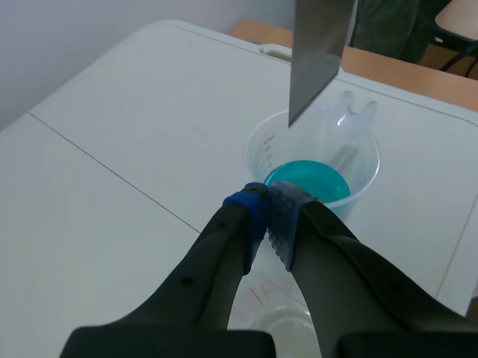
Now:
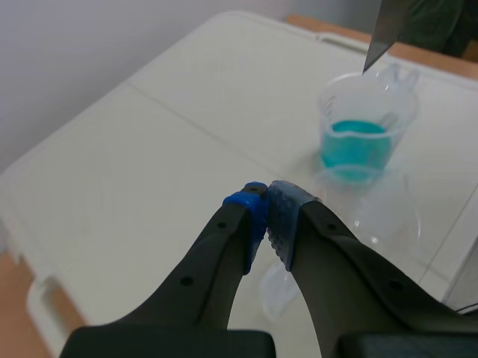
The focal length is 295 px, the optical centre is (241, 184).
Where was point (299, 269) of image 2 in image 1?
on the gripper
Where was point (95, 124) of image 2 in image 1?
out of view
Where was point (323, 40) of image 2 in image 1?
[267, 54]
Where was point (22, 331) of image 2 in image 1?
out of view
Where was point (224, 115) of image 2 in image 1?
[146, 155]
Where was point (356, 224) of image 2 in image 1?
hidden
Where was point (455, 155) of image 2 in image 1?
[428, 201]
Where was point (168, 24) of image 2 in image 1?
[92, 36]
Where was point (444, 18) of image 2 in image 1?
[401, 20]
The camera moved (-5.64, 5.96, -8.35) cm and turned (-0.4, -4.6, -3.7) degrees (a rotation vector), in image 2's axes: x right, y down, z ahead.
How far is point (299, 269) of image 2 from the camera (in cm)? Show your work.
Match in image 1: it moves with the camera, so can't triangulate
Depth ≈ 8.8 cm
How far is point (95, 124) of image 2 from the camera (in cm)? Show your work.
Match in image 1: out of view, so can't triangulate
Depth ≈ 48.1 cm
